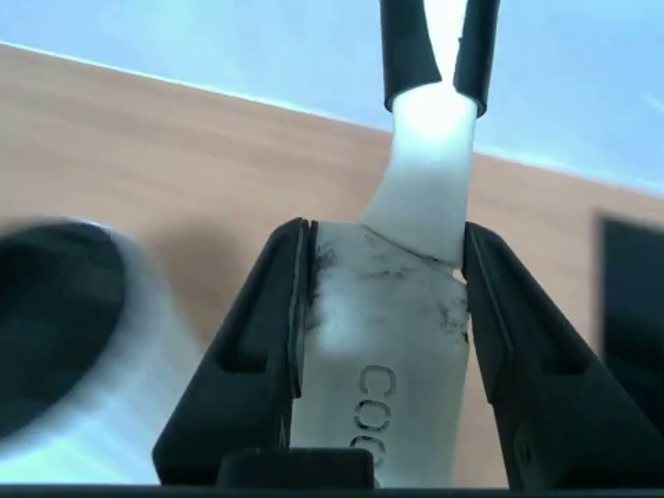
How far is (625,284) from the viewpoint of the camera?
1.718ft

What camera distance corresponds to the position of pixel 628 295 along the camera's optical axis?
0.513 meters

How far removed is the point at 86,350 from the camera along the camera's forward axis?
0.826 feet

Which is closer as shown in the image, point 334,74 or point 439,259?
point 439,259

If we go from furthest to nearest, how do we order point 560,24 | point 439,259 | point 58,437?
point 560,24, point 58,437, point 439,259

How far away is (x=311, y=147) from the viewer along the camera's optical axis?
2.283ft

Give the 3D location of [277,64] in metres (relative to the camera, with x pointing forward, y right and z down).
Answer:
(0.683, -0.082, -0.279)

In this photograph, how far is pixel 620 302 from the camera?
50.8 cm

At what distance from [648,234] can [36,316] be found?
26.31 inches

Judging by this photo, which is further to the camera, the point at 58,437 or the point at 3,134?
the point at 3,134

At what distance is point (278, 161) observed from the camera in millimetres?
677

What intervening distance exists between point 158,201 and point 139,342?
1.334ft

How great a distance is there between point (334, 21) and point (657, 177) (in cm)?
49.3

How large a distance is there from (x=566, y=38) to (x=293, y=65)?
369 mm

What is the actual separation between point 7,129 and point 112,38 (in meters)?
0.222

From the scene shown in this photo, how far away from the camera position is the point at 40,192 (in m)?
0.634

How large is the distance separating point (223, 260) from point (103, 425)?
325mm

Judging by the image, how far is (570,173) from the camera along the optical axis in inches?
25.36

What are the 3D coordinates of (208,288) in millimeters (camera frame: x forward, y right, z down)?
(524, -141, 45)

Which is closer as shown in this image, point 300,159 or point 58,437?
point 58,437

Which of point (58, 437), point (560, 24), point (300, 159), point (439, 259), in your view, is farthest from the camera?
point (300, 159)

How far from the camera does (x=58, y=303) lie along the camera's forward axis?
0.895 ft

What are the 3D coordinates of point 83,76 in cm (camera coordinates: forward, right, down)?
(83.9, -45.3, -31.5)
